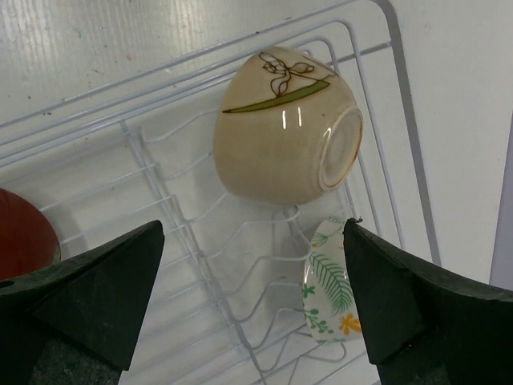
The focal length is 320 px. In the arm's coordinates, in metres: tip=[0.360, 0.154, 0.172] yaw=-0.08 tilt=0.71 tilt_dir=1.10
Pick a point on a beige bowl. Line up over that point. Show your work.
Beige bowl: pixel (287, 138)
Spot straight below the gripper: (205, 174)
Offset right in the picture ≈ 0.033 m
Offset up in the picture ≈ 0.040 m
Picture right, in the arm's axes = (cos(yaw), sin(yaw)) = (cos(-0.08), sin(-0.08)) = (0.997, -0.080)
Picture up, in the arm's axes = (-sin(yaw), cos(yaw)) = (0.080, 0.997)
Move = offset right × picture right + offset up × picture up = 0.033 × (0.997, -0.080) + 0.040 × (0.080, 0.997) = (0.036, 0.037) m
Goal = tip + move = (0.360, 0.154) + (0.036, 0.037) = (0.396, 0.191) m
Length of the move = √(0.036² + 0.037²) = 0.052 m
Lined up already (within 0.02 m)? 0.052 ≥ 0.02, so no
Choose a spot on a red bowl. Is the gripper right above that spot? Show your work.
Red bowl: pixel (29, 242)
Spot straight below the gripper: (205, 174)
Offset right in the picture ≈ -0.130 m
Offset up in the picture ≈ -0.030 m
Picture right, in the arm's axes = (cos(yaw), sin(yaw)) = (cos(-0.08), sin(-0.08)) = (0.997, -0.080)
Picture up, in the arm's axes = (-sin(yaw), cos(yaw)) = (0.080, 0.997)
Move = offset right × picture right + offset up × picture up = -0.130 × (0.997, -0.080) + (-0.030) × (0.080, 0.997) = (-0.132, -0.020) m
Goal = tip + move = (0.360, 0.154) + (-0.132, -0.020) = (0.228, 0.134) m
Length of the move = √((-0.132)² + (-0.020)²) = 0.134 m
Lined up (within 0.02 m)? 0.134 ≥ 0.02, so no
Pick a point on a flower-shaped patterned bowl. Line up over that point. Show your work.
Flower-shaped patterned bowl: pixel (329, 300)
Spot straight below the gripper: (205, 174)
Offset right in the picture ≈ 0.077 m
Offset up in the picture ≈ -0.086 m
Picture right, in the arm's axes = (cos(yaw), sin(yaw)) = (cos(-0.08), sin(-0.08)) = (0.997, -0.080)
Picture up, in the arm's axes = (-sin(yaw), cos(yaw)) = (0.080, 0.997)
Move = offset right × picture right + offset up × picture up = 0.077 × (0.997, -0.080) + (-0.086) × (0.080, 0.997) = (0.070, -0.092) m
Goal = tip + move = (0.360, 0.154) + (0.070, -0.092) = (0.430, 0.062) m
Length of the move = √(0.070² + (-0.092)²) = 0.116 m
Lined up already (within 0.02 m)? 0.116 ≥ 0.02, so no
